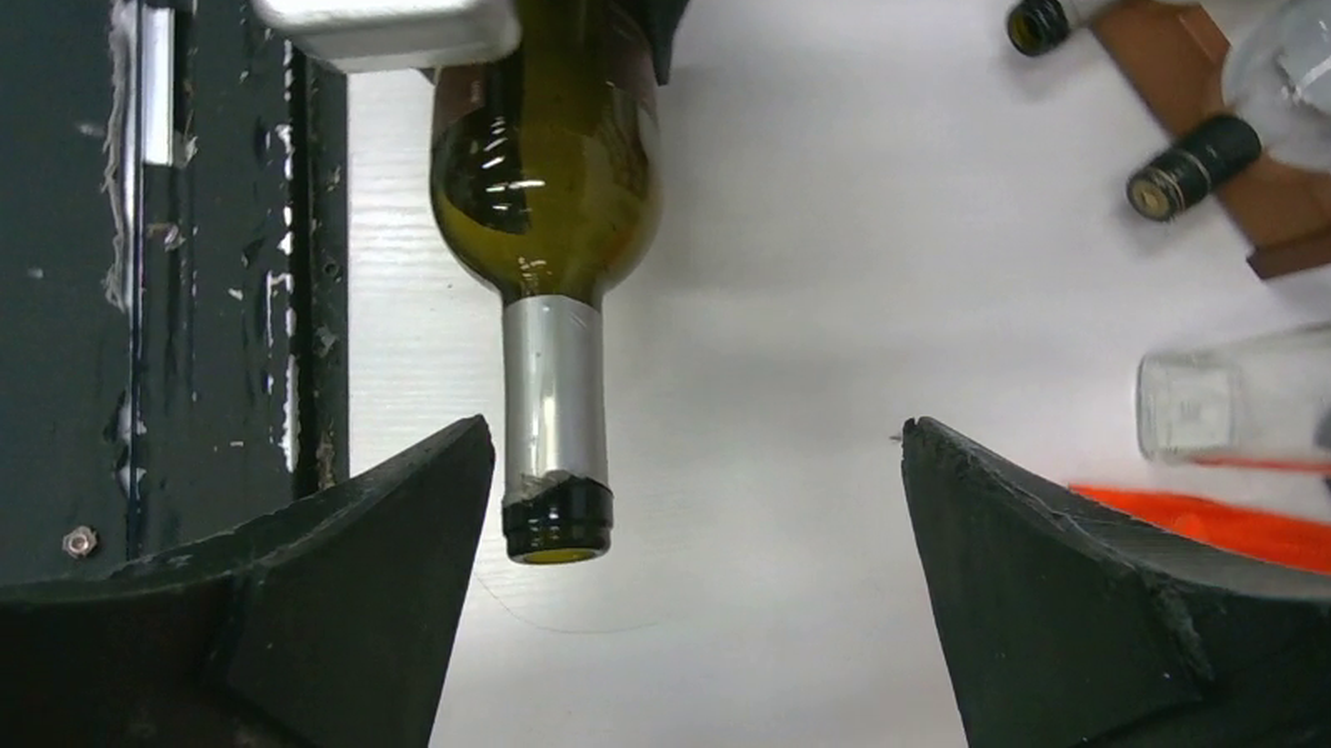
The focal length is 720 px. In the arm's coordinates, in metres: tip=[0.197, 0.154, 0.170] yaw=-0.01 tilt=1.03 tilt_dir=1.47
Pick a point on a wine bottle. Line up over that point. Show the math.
Wine bottle: pixel (1056, 10)
Spot straight below the gripper: (645, 442)
Error right in the picture ≈ 0.175 m
Error up in the picture ≈ 0.187 m
Picture right, in the arm's axes = (cos(yaw), sin(yaw)) = (cos(-0.01), sin(-0.01)) = (1.000, -0.010)
Picture up, in the arm's axes = (-sin(yaw), cos(yaw)) = (0.010, 1.000)
Move = error right × picture right + error up × picture up = 0.175 × (1.000, -0.010) + 0.187 × (0.010, 1.000) = (0.177, 0.185) m
Target = tip + move = (0.197, 0.154) + (0.177, 0.185) = (0.374, 0.339) m
Distance to move = √(0.177² + 0.185²) = 0.256 m
Already lined up (within 0.02 m)? 0.256 ≥ 0.02, so no
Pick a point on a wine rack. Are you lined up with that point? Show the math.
Wine rack: pixel (1311, 224)
Spot straight below the gripper: (645, 442)
Error right in the picture ≈ 0.305 m
Error up in the picture ≈ 0.099 m
Picture right, in the arm's axes = (cos(yaw), sin(yaw)) = (cos(-0.01), sin(-0.01)) = (1.000, -0.010)
Picture up, in the arm's axes = (-sin(yaw), cos(yaw)) = (0.010, 1.000)
Move = error right × picture right + error up × picture up = 0.305 × (1.000, -0.010) + 0.099 × (0.010, 1.000) = (0.306, 0.096) m
Target = tip + move = (0.197, 0.154) + (0.306, 0.096) = (0.503, 0.250) m
Distance to move = √(0.306² + 0.096²) = 0.321 m
Lined up (within 0.02 m)? 0.321 ≥ 0.02, so no
